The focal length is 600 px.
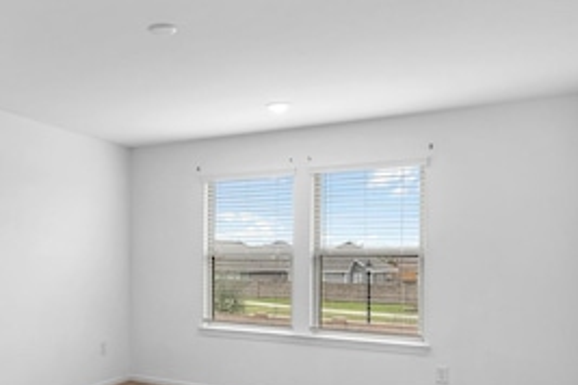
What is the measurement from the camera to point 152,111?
4.73m

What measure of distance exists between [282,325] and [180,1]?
11.6 feet

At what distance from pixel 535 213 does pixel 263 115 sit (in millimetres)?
2134

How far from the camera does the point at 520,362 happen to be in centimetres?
488

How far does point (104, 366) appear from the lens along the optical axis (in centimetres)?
557

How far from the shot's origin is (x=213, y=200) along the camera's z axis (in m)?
5.98

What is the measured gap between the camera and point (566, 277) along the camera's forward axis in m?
4.88

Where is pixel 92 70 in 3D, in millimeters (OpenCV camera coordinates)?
(-1234, -764, 3654)

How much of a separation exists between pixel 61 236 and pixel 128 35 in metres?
2.57

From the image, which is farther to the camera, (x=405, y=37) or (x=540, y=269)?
(x=540, y=269)

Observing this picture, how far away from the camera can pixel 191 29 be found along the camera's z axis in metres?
3.15

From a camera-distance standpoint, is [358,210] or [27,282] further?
[358,210]

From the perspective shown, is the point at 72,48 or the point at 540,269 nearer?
the point at 72,48

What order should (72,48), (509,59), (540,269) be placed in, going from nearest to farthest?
1. (72,48)
2. (509,59)
3. (540,269)

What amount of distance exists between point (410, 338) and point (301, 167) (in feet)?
5.68

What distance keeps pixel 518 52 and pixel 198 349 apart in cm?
360

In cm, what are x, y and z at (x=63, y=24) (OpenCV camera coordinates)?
(-114, -85, 295)

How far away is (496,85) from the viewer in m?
4.65

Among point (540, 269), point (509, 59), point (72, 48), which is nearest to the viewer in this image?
point (72, 48)

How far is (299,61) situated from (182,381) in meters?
3.47

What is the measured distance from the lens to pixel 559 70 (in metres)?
4.39

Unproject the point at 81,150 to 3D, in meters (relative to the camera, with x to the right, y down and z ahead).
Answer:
(-1.96, -0.41, 5.42)

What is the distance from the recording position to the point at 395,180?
541 centimetres
